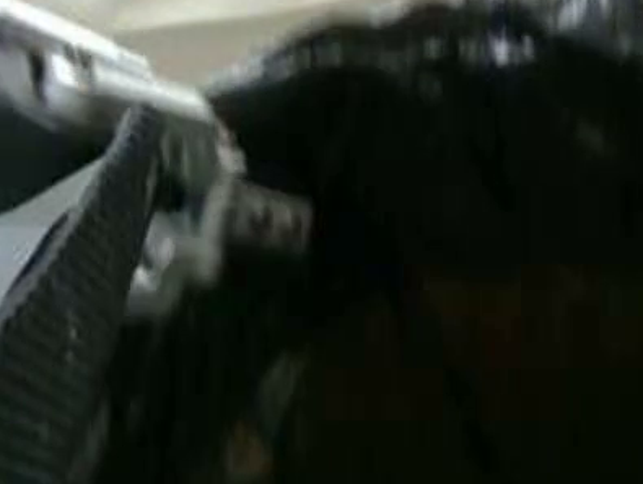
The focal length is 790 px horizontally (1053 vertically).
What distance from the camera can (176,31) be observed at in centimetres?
47.2

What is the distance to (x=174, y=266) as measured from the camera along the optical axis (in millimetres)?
217

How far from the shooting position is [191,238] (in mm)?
216

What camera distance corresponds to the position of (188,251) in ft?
0.71

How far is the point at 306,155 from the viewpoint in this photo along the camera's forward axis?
214mm
